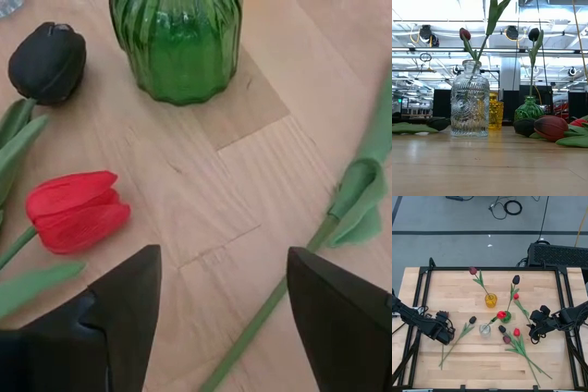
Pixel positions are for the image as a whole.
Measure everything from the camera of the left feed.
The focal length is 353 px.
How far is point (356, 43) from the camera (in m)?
0.206
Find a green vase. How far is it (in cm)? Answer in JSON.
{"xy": [175, 43], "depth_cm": 15.9}
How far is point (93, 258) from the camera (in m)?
0.173
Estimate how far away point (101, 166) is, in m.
0.189
